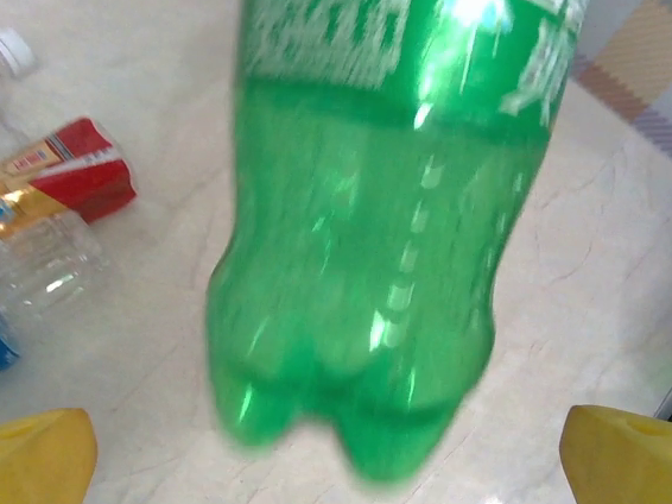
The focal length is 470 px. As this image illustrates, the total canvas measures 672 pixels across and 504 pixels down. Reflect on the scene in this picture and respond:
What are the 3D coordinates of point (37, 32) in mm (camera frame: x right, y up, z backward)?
(-271, 199, -413)

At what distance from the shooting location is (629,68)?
572 mm

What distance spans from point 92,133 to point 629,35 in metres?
0.592

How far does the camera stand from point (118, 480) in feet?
0.870

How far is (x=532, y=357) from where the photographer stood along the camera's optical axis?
0.361 meters

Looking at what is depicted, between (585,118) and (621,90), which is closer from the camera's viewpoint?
(585,118)

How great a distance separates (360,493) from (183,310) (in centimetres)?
16.7

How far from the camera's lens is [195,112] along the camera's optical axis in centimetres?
40.6

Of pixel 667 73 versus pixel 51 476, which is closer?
pixel 51 476

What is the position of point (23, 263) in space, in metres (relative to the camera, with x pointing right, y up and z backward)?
(-0.175, -0.006, -0.254)

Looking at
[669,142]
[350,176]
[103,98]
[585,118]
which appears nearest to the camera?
[350,176]

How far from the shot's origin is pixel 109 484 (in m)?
0.263

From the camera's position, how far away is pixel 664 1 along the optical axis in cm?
51.6

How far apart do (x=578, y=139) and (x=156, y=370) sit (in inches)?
18.35

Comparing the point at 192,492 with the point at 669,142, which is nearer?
the point at 192,492

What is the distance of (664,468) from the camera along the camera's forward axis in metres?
0.068

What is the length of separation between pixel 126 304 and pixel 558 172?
41.1 centimetres

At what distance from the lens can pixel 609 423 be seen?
0.081 metres

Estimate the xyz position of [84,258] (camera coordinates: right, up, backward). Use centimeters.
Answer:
(-14.6, -0.4, -26.6)

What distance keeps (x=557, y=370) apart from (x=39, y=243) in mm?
368

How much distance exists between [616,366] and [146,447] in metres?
0.353

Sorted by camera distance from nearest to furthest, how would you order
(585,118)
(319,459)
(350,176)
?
1. (350,176)
2. (319,459)
3. (585,118)

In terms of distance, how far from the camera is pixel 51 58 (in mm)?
402
